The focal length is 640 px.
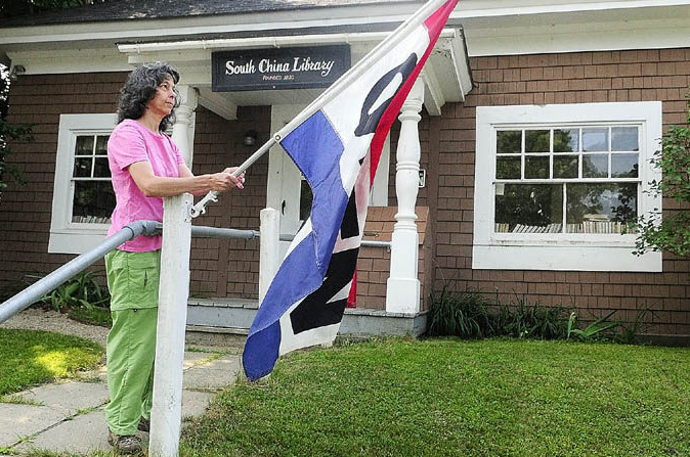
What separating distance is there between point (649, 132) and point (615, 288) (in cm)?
169

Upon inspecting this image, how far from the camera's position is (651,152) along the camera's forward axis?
6.60 m

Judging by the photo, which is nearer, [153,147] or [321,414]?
[153,147]

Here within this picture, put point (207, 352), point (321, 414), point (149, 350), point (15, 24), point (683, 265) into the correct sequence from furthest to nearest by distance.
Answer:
point (15, 24), point (683, 265), point (207, 352), point (321, 414), point (149, 350)

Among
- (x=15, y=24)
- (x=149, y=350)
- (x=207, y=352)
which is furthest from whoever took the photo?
(x=15, y=24)

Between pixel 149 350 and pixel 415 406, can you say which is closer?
pixel 149 350

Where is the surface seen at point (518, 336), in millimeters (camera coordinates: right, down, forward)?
(1761, 1100, 6461)

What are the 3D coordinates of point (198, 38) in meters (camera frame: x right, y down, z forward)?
(-1.55, -2.01, 6.69)

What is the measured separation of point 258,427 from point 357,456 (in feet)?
1.71

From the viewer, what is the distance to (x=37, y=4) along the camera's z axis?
418 inches

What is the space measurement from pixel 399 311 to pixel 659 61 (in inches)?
154

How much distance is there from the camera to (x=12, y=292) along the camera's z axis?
8.17 metres

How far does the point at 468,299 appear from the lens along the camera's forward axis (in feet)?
22.9

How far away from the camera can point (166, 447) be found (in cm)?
227

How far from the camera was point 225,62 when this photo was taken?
643 cm

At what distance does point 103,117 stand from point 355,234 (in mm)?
6766

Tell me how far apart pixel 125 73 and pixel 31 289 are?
23.7ft

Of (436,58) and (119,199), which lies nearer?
(119,199)

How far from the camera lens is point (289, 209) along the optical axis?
7802mm

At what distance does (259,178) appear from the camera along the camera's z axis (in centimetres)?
782

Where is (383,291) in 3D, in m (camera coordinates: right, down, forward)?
(0.39, 0.64, 6.43)

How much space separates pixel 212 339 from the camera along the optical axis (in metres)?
5.90

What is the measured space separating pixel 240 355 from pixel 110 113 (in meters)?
4.70
